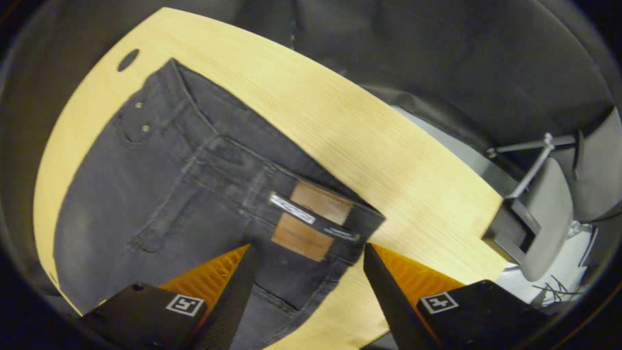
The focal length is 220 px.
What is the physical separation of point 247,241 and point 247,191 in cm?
4.7

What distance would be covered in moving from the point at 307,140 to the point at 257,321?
0.196 m

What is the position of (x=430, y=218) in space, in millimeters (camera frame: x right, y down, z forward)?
(101, 43, 163)

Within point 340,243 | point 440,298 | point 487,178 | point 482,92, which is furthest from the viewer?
point 487,178

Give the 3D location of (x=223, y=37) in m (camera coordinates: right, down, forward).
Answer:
(-0.108, -0.189, 0.202)

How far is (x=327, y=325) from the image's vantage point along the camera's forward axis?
157mm

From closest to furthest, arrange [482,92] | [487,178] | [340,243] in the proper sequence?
[340,243] → [482,92] → [487,178]

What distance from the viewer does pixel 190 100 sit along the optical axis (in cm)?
17.8

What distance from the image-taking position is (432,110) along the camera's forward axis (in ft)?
2.824

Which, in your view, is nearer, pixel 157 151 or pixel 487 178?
pixel 157 151

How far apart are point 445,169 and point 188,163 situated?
0.228 meters

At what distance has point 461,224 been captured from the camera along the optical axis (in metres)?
0.161

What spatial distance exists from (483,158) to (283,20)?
4.367ft

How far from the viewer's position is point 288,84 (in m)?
0.184

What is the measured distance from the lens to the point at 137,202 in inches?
6.87

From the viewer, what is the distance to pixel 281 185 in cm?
16.9

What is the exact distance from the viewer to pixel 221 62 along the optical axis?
0.640 feet

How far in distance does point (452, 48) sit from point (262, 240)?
0.771m

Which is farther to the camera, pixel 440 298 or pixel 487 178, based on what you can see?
pixel 487 178

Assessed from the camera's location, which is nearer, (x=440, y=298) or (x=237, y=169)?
(x=440, y=298)

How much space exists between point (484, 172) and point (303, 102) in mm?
1370

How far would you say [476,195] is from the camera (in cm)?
16.3

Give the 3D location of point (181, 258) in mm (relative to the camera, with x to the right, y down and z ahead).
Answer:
(-120, 91, 167)
